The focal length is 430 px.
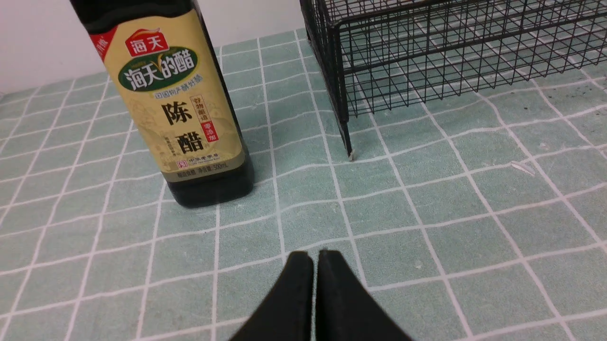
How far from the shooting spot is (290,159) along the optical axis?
1.295ft

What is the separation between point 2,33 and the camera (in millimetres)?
541

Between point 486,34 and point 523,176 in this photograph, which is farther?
point 486,34

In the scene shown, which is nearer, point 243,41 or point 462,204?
point 462,204

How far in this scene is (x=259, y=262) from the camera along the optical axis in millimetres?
313

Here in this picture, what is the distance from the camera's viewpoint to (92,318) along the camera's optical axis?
0.298 metres

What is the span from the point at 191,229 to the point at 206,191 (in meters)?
0.034

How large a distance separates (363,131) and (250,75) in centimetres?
19.1

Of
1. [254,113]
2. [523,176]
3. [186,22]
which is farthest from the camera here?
[254,113]

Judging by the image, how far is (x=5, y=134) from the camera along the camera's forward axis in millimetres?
512

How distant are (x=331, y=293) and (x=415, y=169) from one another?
28.4 centimetres

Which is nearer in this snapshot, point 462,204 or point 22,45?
point 462,204

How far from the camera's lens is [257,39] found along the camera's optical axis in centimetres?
60.4

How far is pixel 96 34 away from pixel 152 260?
0.170 metres

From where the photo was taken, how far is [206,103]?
285 millimetres

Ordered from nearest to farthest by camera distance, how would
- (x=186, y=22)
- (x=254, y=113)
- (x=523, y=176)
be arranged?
(x=186, y=22) → (x=523, y=176) → (x=254, y=113)

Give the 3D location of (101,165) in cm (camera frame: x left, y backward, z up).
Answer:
(20.9, -44.0, 1.1)

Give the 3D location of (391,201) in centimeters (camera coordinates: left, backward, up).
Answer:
(-6.8, -33.7, -2.0)

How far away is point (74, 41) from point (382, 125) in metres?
0.428

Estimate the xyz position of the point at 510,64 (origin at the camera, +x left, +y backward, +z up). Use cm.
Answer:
(-21.8, -45.8, 11.9)

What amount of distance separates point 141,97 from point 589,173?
0.327 m

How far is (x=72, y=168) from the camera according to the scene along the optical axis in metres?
0.444

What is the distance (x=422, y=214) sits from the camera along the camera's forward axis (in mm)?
322
